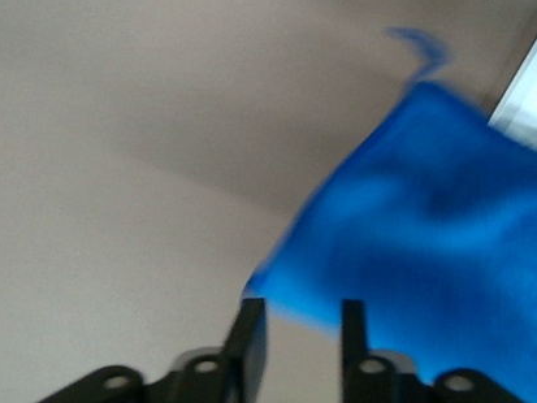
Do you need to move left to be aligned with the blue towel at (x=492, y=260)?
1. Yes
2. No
2
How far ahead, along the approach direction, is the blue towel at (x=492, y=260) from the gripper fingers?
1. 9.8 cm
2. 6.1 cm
1
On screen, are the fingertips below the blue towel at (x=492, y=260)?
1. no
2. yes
2
